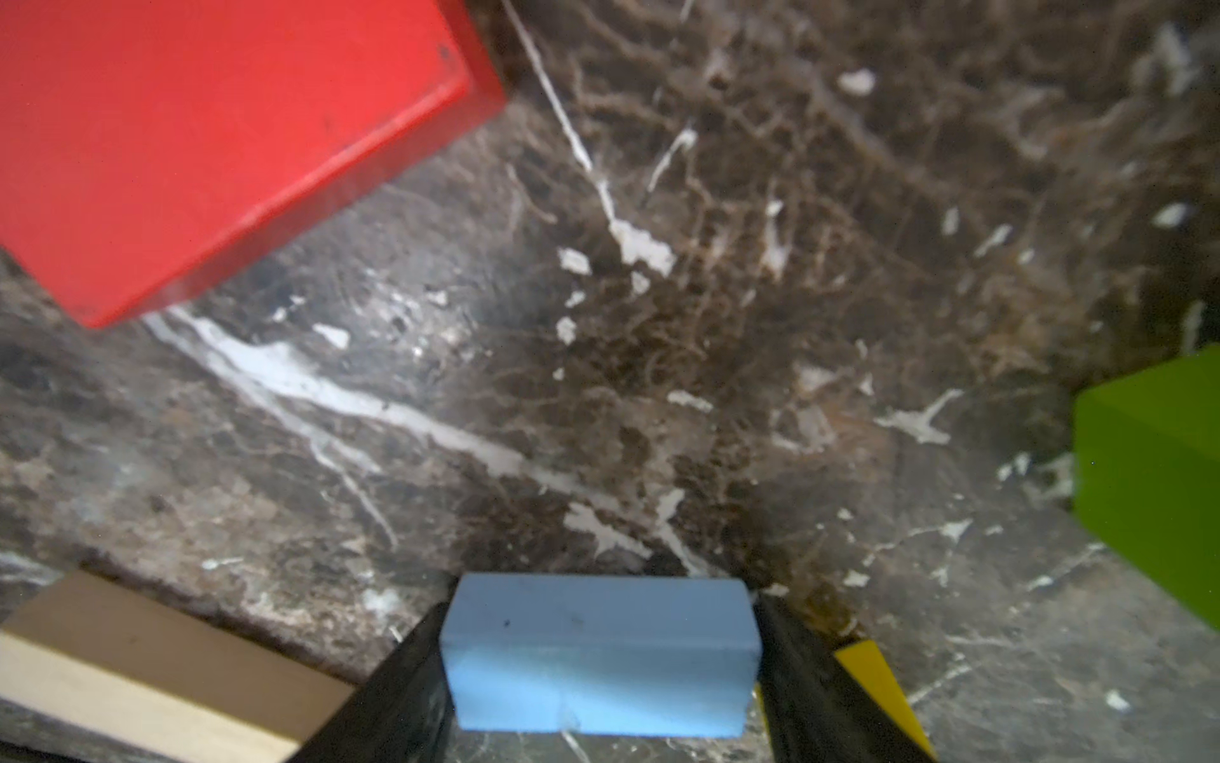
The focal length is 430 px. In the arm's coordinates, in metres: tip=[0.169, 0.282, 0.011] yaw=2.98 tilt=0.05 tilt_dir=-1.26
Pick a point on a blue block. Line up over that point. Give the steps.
Blue block: at (565, 653)
Spot straight below the gripper: (609, 622)
Offset right in the picture ≈ -0.008 m
Offset up in the picture ≈ 0.008 m, after correcting for the viewing angle (in raw pixels, the point is below the landing spot)
Picture right, in the arm's axes = (cos(yaw), sin(yaw)) = (cos(2.98), sin(2.98)) = (-0.987, 0.161)
Picture up, in the arm's axes = (-sin(yaw), cos(yaw)) = (-0.161, -0.987)
Move = offset right * picture right + offset up * picture up = -0.008 * (-0.987, 0.161) + 0.008 * (-0.161, -0.987) = (0.007, -0.009) m
Goal = tip + move = (0.169, 0.282) + (0.007, -0.009) = (0.176, 0.273) m
Length of the move = sqrt(0.007^2 + (-0.009)^2) = 0.011 m
Already lined up (within 0.02 m)? 0.011 < 0.02, so yes
